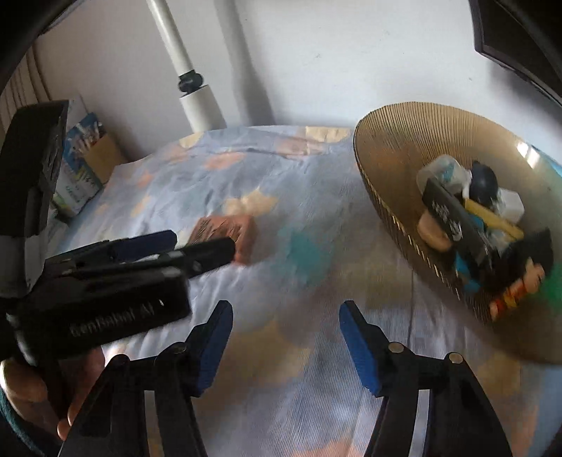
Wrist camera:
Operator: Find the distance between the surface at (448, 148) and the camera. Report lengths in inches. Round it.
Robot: Roughly 7in
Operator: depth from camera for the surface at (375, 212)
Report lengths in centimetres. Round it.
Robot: Roughly 17cm
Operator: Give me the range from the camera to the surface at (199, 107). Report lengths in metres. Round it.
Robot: Roughly 0.22m
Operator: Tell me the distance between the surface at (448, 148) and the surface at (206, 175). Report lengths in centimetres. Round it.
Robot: Roughly 29cm
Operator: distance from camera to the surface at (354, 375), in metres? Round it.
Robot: Roughly 0.11m
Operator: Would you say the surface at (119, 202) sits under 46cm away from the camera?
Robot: Yes
